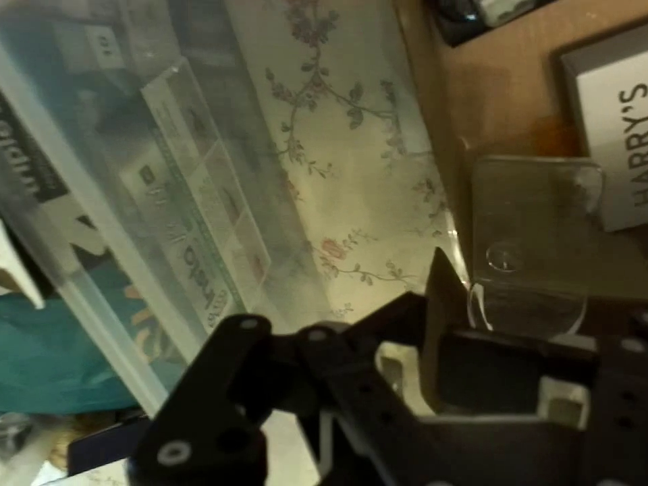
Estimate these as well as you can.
Measure how far the spot at pixel x=358, y=173 and the spot at pixel x=84, y=283 are from each other.
Options: 256 mm | 1220 mm | 559 mm
Answer: 256 mm
How far does the camera sit from the spot at pixel x=84, y=283?
Options: 132 mm | 187 mm
Answer: 187 mm
As seen in the photo, which lies farther from the camera: the spot at pixel x=56, y=57 or the spot at pixel x=302, y=222?
Options: the spot at pixel x=302, y=222 | the spot at pixel x=56, y=57
Answer: the spot at pixel x=302, y=222
which one is more distant the spot at pixel x=32, y=22 or the spot at pixel x=196, y=271
Options: the spot at pixel x=32, y=22 | the spot at pixel x=196, y=271
Answer: the spot at pixel x=196, y=271
I want to know how far the spot at pixel x=358, y=173 is from the camera.
Options: 638 mm | 403 mm
Answer: 403 mm
Guess how far the spot at pixel x=297, y=57 is from the lens.
Options: 95 mm | 354 mm | 183 mm | 683 mm
Answer: 354 mm
